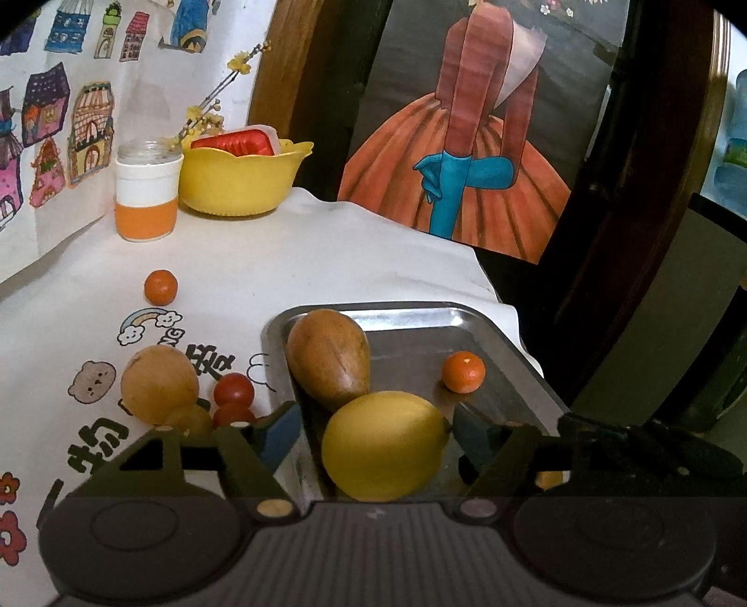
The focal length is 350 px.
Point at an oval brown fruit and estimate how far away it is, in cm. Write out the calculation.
Pixel: (327, 353)
Edge pixels: (294, 378), (366, 337)
Size in pixels = √((366 − 294)² + (378 − 337)²) = 83 px
True size ≈ 5.1 cm
Depth = focal length × true size ÷ size in pixels = 350 × 5.1 ÷ 83 = 21.5 cm
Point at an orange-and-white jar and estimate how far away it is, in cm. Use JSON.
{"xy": [146, 193], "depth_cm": 28.8}
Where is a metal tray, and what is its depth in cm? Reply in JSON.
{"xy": [411, 335], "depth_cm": 30.0}
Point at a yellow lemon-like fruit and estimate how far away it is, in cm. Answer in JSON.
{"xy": [382, 445], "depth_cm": 14.0}
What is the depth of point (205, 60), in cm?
36.6
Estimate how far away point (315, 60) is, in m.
0.498
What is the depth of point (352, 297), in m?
0.340
